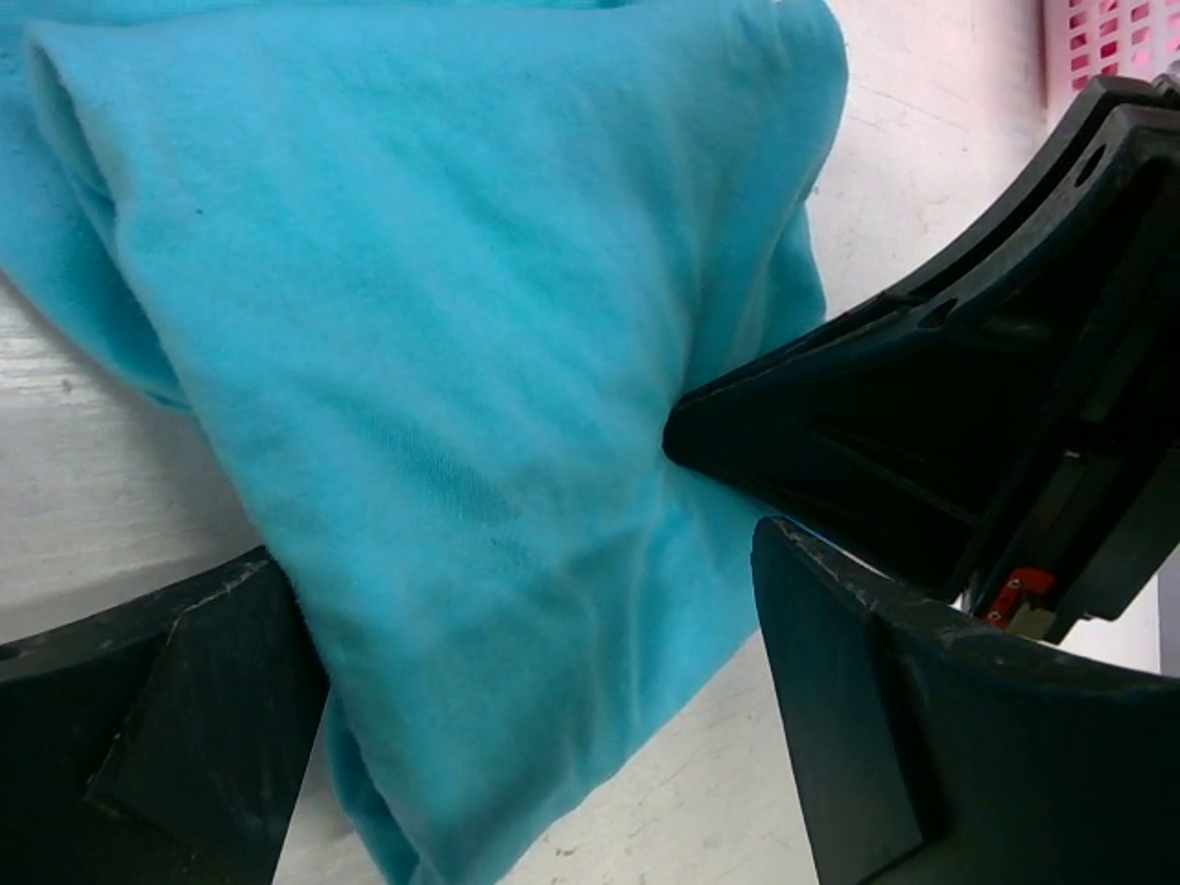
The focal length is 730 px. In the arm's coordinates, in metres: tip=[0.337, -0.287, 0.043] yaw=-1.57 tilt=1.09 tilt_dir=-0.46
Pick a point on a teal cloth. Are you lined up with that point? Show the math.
Teal cloth: at (432, 253)
Where the gripper would land if it went straight down: (533, 529)
Error right in the image ≈ -0.025 m
Error up in the image ≈ 0.054 m
Image right, in the arm's axes = (cos(yaw), sin(yaw)) = (cos(-1.57), sin(-1.57)) = (0.001, -1.000)
Image up, in the arm's axes = (-sin(yaw), cos(yaw)) = (1.000, 0.001)
Move = error right × image right + error up × image up = -0.025 × (0.001, -1.000) + 0.054 × (1.000, 0.001) = (0.054, 0.025) m
Target = tip + move = (0.337, -0.287) + (0.054, 0.025) = (0.391, -0.262) m
Length of the move = √(0.054² + 0.025²) = 0.060 m
Lined up (within 0.02 m)? 0.060 ≥ 0.02, so no
